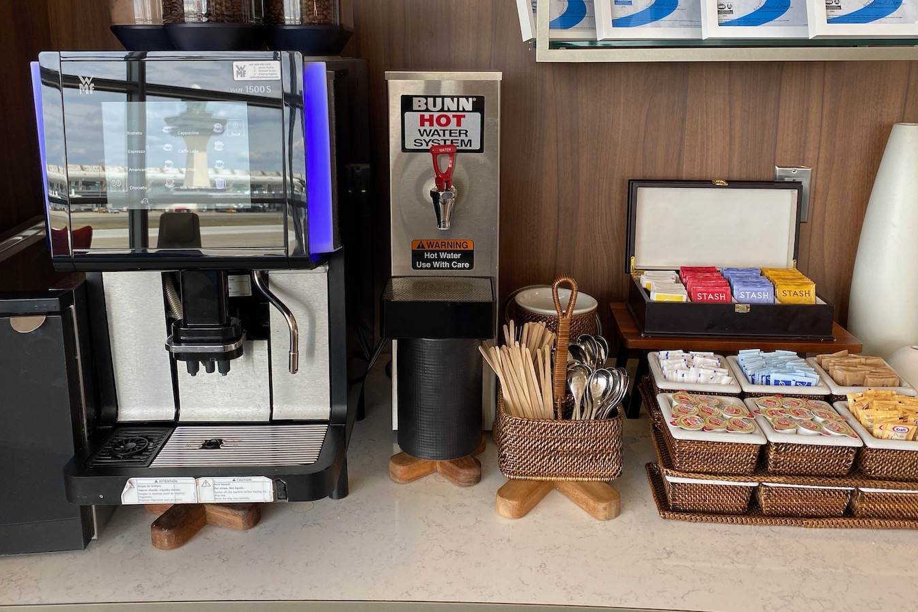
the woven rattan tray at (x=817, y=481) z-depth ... 1.4 m.
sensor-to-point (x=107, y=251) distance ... 1.3 m.
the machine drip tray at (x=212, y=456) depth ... 1.3 m.
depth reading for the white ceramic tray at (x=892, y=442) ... 1.4 m.
